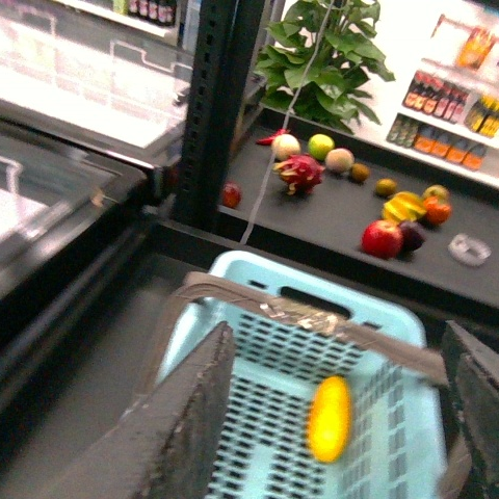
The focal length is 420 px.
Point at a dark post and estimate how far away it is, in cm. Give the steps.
Position in the image: (211, 104)
Endpoints: (188, 105), (238, 116)
Size in pixels = √((238 - 188)² + (116 - 105)²) = 51 px
True size ≈ 8.3 cm
Distance = focal length · true size / size in pixels = 420 · 8.3 / 51 = 68.4 cm
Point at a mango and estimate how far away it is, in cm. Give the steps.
Position in the image: (330, 419)
Endpoints: (329, 376), (329, 463)
Size in pixels = 463 - 376 = 87 px
True size ≈ 11.9 cm
Distance = focal length · true size / size in pixels = 420 · 11.9 / 87 = 57.4 cm
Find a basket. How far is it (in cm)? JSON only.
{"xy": [263, 406], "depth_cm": 61.5}
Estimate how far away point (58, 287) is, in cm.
56.4
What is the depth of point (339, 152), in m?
1.347
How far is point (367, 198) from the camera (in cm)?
130.9
